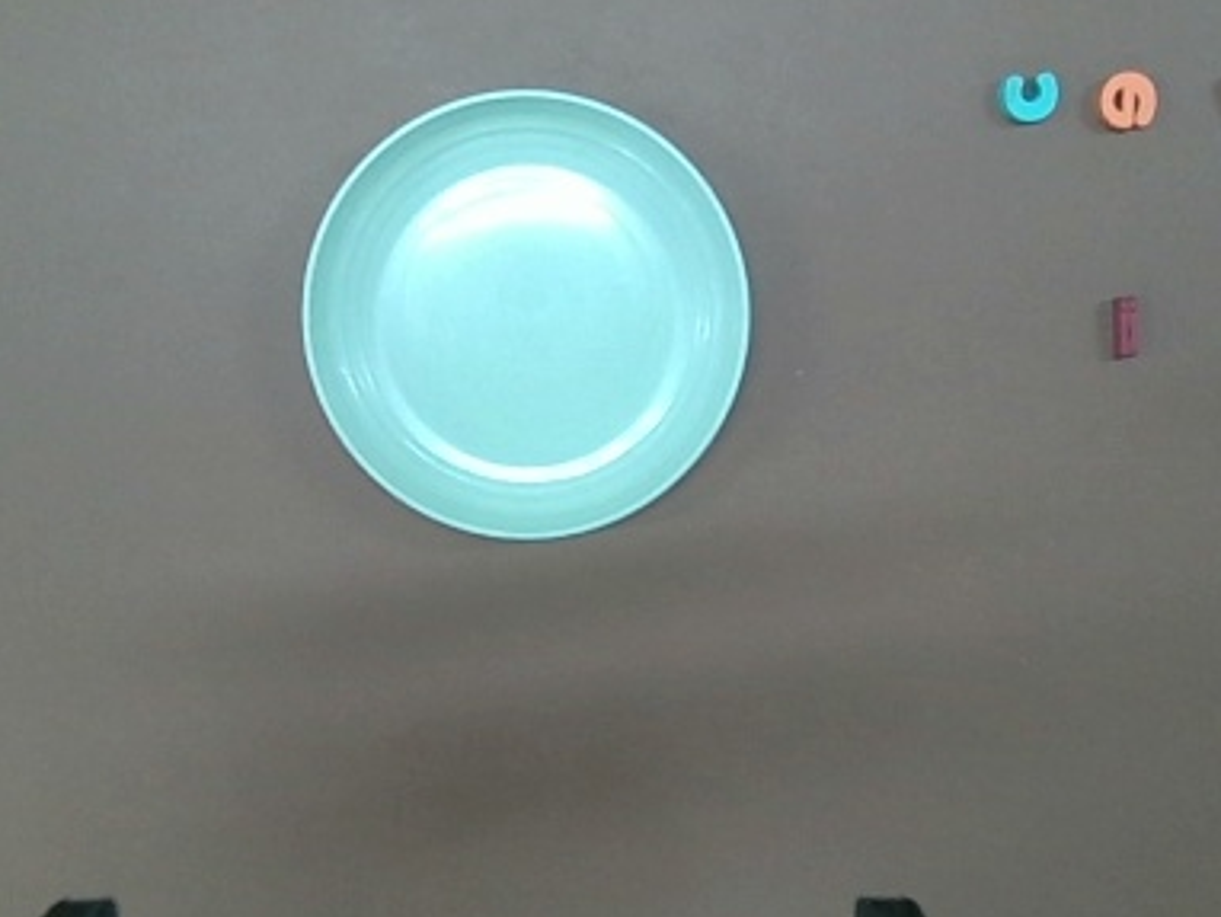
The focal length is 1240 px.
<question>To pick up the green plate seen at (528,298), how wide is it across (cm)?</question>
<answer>20 centimeters</answer>
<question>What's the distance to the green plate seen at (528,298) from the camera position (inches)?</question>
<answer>22 inches</answer>
